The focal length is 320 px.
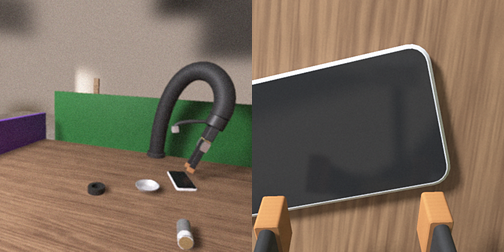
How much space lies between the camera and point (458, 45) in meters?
0.161

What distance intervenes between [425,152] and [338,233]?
0.068 metres

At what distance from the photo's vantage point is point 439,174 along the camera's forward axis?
16.3 centimetres

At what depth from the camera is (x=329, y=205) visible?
177mm

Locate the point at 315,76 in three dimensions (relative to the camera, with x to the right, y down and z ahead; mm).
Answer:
(-31, -25, 158)

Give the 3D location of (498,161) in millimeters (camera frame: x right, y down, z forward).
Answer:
(62, 18, 169)

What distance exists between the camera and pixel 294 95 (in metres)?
0.160

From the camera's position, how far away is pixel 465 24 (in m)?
0.159

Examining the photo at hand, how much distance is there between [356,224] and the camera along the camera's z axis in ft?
0.584

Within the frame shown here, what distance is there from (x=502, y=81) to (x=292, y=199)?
123 millimetres

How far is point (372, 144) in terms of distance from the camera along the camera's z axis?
0.162 metres

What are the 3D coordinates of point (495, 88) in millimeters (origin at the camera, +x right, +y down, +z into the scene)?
(58, -19, 163)

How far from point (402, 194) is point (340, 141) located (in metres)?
0.045

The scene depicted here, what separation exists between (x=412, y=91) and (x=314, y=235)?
97 millimetres

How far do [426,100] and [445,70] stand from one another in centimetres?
1.9

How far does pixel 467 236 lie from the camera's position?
0.176 m

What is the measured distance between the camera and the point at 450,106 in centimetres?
16.6
